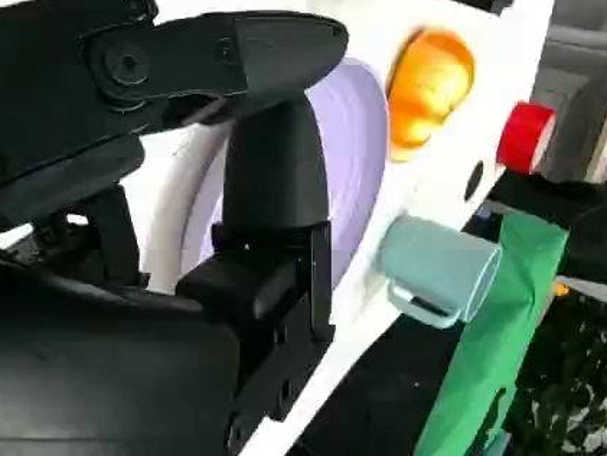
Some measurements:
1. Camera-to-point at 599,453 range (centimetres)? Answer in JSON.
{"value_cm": 443.6}
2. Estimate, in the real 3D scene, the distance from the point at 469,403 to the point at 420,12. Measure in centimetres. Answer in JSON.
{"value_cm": 72.9}
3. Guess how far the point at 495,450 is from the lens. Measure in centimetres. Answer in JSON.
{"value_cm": 150.4}
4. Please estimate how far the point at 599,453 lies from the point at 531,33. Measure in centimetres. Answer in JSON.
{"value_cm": 456.5}
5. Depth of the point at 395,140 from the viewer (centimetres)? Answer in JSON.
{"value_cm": 44.3}
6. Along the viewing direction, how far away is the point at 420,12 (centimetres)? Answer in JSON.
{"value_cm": 42.8}
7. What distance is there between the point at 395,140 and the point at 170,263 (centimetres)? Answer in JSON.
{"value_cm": 22.6}
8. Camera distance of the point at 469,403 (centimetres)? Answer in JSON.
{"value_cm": 97.1}
